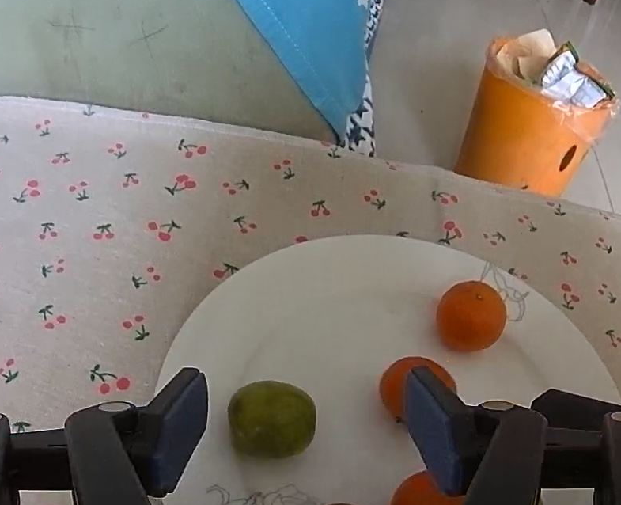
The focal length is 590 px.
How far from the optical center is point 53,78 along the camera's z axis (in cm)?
34.1

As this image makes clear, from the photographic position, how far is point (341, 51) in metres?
0.321

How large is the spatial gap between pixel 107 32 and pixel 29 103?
0.075 m

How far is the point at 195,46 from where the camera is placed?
31.6 cm

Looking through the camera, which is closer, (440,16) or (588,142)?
(588,142)

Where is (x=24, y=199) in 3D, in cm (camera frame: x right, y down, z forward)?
(-15.6, -2.8, 29.6)

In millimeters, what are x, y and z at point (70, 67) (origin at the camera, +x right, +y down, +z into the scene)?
(-150, -114, 334)

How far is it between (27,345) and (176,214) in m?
0.109

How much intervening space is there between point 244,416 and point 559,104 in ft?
2.025

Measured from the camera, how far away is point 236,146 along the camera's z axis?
34.7cm

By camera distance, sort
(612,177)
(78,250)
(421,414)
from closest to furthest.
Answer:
(421,414)
(78,250)
(612,177)

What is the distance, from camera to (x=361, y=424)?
0.237 meters

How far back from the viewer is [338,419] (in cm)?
23.6

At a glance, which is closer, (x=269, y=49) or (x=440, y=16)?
(x=269, y=49)

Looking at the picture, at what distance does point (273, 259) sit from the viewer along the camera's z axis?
27.9 centimetres

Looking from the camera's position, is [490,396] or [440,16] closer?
[490,396]

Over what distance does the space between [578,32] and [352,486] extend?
1.795 m

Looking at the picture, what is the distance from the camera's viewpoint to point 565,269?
0.327 m

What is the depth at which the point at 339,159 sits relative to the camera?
35.1cm

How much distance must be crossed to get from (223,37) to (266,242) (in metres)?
0.117

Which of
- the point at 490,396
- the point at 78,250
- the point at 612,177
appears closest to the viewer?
the point at 490,396

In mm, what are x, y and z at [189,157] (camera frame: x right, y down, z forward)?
(-71, -56, 340)

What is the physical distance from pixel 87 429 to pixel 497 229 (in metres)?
0.293
